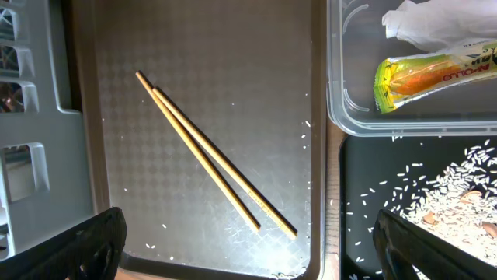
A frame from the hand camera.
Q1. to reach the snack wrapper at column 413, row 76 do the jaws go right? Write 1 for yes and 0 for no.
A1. 1

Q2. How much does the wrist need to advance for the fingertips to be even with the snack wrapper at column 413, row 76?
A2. Around 5.9 in.

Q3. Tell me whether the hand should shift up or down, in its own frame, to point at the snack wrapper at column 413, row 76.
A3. Up.

